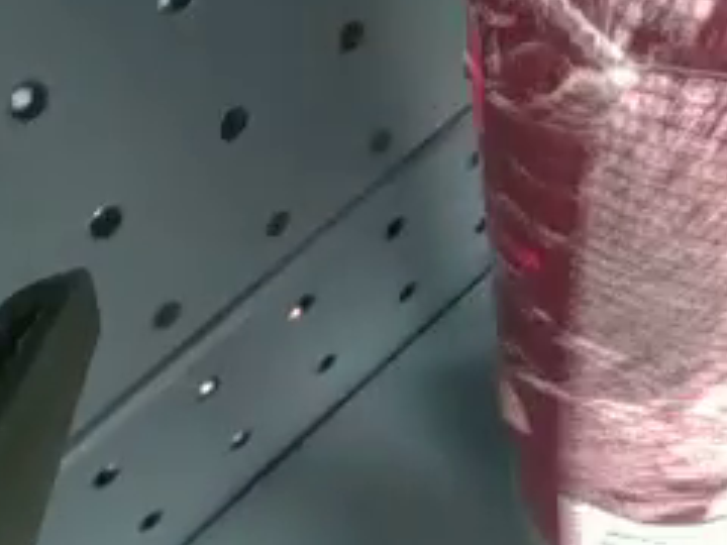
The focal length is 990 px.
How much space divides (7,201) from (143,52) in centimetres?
2.7

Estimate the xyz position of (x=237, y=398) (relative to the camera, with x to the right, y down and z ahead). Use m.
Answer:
(-0.025, 0.025, 0.195)

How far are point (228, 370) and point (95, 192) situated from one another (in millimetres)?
56

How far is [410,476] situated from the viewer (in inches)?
8.38

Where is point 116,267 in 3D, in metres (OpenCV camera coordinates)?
(-0.038, 0.000, 0.154)

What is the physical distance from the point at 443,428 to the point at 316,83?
0.089 metres

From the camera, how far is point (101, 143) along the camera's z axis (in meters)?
0.139

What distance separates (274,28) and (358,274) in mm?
65

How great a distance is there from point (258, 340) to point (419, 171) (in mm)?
45

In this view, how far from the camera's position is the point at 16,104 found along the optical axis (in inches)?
5.10

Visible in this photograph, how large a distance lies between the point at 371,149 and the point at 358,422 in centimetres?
6.9

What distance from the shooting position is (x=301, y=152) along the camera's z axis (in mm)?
169

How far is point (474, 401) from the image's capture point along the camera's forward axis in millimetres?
223

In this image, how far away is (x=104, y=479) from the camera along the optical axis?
7.12 inches

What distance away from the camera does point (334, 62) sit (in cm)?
16.3

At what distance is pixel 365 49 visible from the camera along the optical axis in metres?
0.166

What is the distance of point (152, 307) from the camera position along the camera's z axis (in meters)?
0.164

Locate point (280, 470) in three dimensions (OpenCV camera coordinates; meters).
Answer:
(-0.018, 0.044, 0.217)
